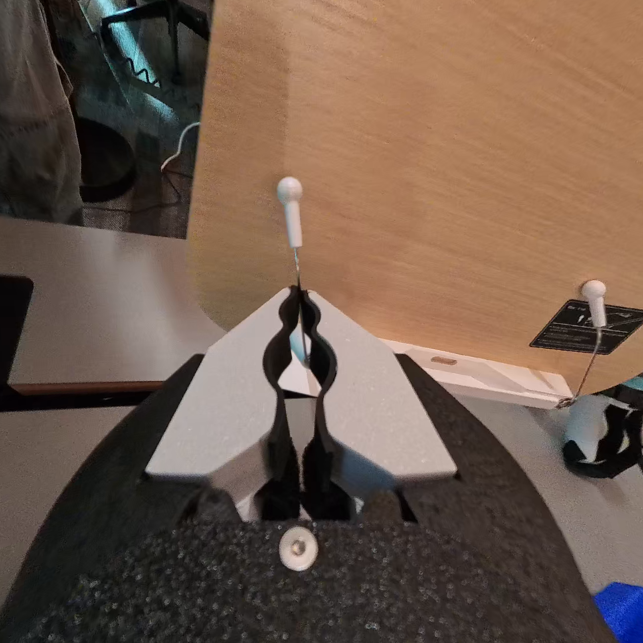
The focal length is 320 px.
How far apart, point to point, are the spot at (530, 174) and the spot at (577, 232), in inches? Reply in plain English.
The Euclidean distance from the spot at (530, 174) to the spot at (577, 232) measures 1.9 in.

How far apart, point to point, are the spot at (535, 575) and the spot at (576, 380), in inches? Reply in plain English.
The Euclidean distance from the spot at (535, 575) to the spot at (576, 380) measures 10.5 in.

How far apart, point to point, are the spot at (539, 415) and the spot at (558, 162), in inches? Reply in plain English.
The Euclidean distance from the spot at (539, 415) to the spot at (558, 162) measures 14.6 in.

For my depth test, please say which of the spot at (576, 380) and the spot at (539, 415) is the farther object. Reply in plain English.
Checking the spot at (576, 380) against the spot at (539, 415), the farther from the camera turns out to be the spot at (539, 415).

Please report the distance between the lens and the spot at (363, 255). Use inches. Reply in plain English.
From where the picture was taken, the spot at (363, 255) is about 6.5 in away.

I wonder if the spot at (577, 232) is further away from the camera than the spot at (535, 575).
Yes

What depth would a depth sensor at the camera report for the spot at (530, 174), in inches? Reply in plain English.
Looking through the camera, the spot at (530, 174) is about 6.0 in away.

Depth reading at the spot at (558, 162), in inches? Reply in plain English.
The spot at (558, 162) appears at a camera distance of 5.9 in.

